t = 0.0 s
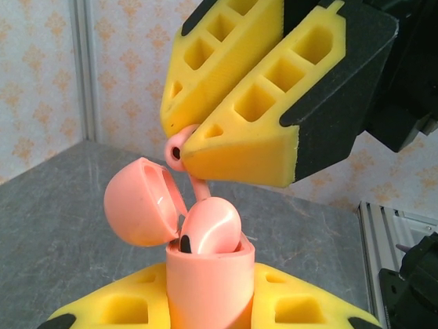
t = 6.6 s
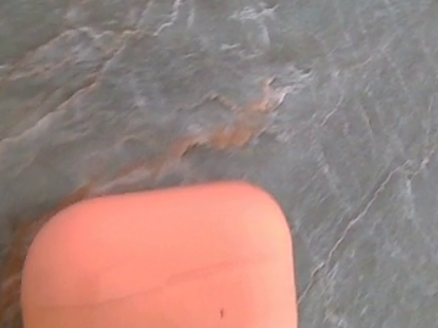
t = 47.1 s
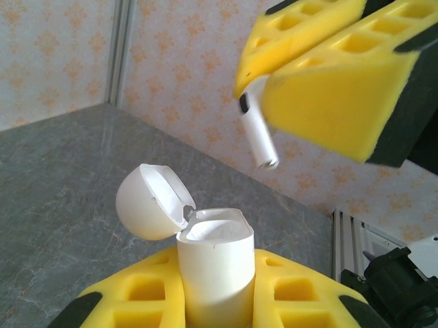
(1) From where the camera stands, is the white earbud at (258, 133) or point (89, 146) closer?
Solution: Going with the white earbud at (258, 133).
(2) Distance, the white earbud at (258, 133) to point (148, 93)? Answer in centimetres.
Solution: I get 76.8 cm.
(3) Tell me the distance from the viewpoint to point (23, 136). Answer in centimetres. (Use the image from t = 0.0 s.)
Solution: About 66.3 cm from the camera.
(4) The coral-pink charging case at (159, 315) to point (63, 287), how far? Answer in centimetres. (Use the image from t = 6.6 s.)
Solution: It's about 1.8 cm.
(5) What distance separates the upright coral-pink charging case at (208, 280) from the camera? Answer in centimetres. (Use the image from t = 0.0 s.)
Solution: 6.3 cm or so.
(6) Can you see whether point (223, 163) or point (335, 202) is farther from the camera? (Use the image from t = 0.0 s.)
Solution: The more distant is point (335, 202).
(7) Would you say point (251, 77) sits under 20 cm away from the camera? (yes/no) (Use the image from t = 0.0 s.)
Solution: Yes.
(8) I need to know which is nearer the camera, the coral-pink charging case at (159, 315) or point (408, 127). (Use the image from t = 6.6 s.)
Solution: Closer: the coral-pink charging case at (159, 315)
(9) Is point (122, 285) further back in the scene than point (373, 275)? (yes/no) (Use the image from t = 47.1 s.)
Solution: No.
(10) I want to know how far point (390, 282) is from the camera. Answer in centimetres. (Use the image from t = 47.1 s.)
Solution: It's about 36.1 cm away.
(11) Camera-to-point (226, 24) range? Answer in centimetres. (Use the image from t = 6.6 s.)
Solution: Looks like 13.8 cm.
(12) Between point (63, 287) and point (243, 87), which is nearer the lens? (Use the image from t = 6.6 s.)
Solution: Going with point (63, 287).
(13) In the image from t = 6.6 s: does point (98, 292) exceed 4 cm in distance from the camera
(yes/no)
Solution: Yes.
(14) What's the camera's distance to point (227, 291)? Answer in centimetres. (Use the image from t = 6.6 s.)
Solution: The depth is 10.5 cm.
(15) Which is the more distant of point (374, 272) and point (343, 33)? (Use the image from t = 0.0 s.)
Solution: Point (374, 272) is further.
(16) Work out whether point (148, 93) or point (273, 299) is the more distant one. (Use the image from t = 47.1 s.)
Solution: It's point (148, 93).
